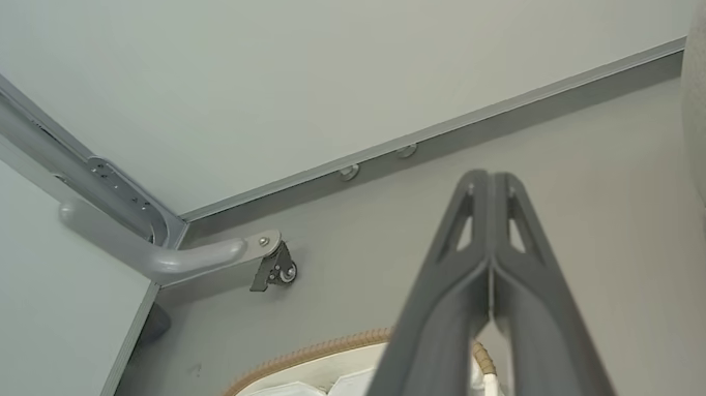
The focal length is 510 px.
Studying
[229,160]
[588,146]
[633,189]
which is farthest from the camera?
[229,160]

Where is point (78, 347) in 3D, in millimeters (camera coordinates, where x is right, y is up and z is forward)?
(-330, -182, 728)

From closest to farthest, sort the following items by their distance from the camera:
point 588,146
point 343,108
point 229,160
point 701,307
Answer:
point 701,307 < point 588,146 < point 343,108 < point 229,160

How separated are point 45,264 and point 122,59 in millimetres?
270

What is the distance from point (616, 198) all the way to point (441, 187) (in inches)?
10.40

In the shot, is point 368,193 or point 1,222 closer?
point 1,222

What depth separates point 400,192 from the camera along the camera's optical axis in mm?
806

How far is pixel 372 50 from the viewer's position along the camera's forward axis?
0.66 m

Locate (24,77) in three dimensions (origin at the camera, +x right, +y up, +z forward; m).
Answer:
(-0.430, 0.164, 0.762)

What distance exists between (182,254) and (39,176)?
205mm

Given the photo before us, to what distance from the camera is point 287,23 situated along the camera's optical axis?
0.65 m

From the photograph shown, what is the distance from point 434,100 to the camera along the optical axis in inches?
27.95

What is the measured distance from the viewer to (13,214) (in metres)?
0.70

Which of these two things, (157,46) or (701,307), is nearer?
(701,307)

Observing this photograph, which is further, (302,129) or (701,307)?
(302,129)

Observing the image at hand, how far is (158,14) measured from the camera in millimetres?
667

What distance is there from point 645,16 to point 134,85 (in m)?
0.69

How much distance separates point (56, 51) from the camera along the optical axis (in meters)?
0.72

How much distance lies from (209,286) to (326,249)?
225 mm

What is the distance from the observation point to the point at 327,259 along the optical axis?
801mm

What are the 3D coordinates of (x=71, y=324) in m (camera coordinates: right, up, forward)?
(-0.338, -0.152, 0.729)

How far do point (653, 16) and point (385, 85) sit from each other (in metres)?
0.37

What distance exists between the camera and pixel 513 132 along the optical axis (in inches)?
29.51
